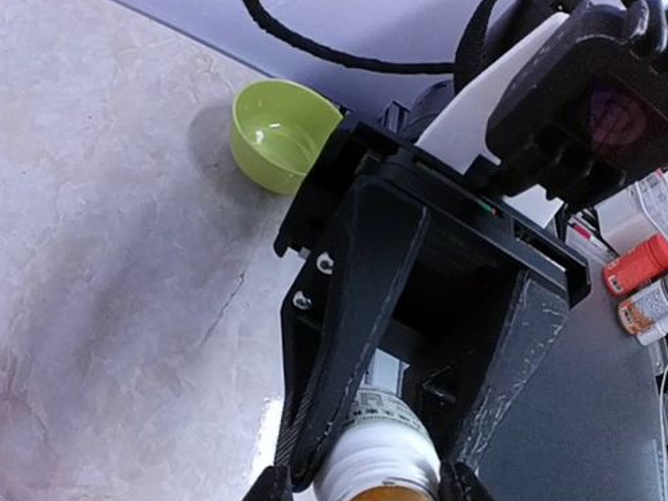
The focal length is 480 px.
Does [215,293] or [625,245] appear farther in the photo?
[625,245]

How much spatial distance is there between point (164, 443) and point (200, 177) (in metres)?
0.210

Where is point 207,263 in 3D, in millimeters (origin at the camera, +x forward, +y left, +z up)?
(338, 92, -10)

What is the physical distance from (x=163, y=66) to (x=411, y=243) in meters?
0.395

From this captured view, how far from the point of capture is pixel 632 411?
0.502 metres

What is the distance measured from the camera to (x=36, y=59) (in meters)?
0.345

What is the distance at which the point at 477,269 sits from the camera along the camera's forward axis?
0.134m

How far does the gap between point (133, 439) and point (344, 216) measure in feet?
0.702

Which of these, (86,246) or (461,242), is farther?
(86,246)

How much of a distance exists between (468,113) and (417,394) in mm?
89

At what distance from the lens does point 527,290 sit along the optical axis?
12.2 centimetres

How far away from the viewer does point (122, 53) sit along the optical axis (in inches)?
15.77

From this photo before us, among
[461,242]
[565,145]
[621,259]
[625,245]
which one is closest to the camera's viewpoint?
[565,145]

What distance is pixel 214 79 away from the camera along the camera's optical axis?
444 mm

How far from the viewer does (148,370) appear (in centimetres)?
27.7

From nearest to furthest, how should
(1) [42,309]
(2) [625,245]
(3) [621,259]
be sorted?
(1) [42,309], (3) [621,259], (2) [625,245]

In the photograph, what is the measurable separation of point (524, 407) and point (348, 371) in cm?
38.2

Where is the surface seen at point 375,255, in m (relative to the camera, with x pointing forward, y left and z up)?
(0.113, -0.010, -0.001)

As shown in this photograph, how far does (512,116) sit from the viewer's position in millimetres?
97

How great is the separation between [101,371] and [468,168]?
0.789 feet

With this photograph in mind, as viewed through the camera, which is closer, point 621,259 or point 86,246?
point 86,246

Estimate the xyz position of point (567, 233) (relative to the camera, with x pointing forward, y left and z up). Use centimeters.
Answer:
(63.5, -34.0, 2.5)

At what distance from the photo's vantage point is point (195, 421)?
27.6 centimetres
